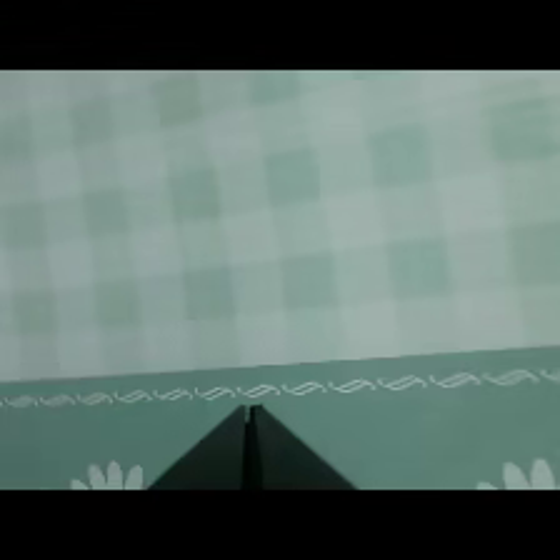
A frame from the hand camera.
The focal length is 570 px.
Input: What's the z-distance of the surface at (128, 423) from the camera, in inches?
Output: Approximately 20.0 in
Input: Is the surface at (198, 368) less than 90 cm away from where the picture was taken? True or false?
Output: True
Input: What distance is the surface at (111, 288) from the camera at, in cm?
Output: Approximately 52.3 cm
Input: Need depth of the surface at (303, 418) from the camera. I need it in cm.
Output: Approximately 46.3 cm
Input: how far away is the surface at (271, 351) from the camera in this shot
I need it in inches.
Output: Approximately 18.8 in
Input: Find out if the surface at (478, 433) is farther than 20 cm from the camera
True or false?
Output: True
